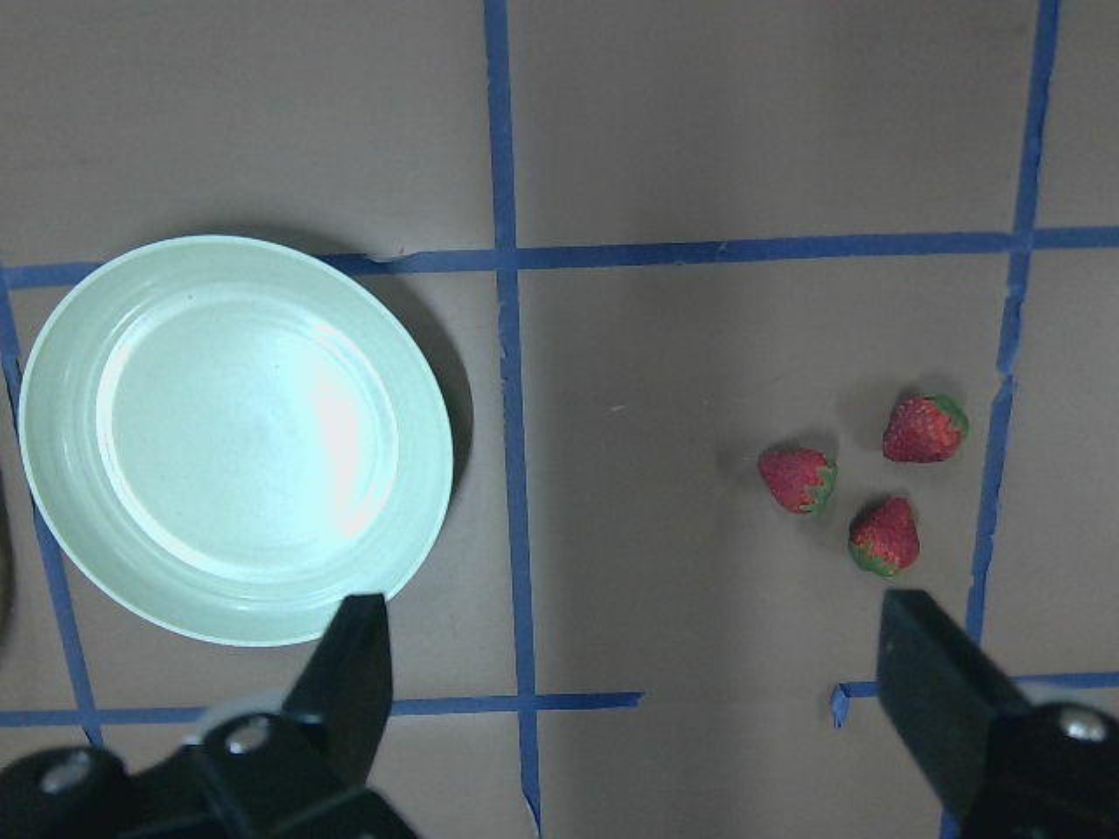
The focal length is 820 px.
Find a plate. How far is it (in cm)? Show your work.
Pixel: (235, 429)
Edge pixels: (56, 537), (410, 339)
Apparent size = √((410 - 56)² + (537 - 339)²) = 406 px
Real size ≈ 19.6 cm
Distance from the camera = focal length × real size / apparent size = 820 × 19.6 / 406 = 39.6 cm
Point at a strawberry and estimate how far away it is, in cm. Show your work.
Pixel: (927, 429)
Edge pixels: (925, 395), (925, 462)
Apparent size = 462 - 395 = 67 px
Real size ≈ 3.1 cm
Distance from the camera = focal length × real size / apparent size = 820 × 3.1 / 67 = 37.9 cm
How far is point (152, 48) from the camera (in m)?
0.35
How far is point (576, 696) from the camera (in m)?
0.44
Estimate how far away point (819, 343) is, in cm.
39.1
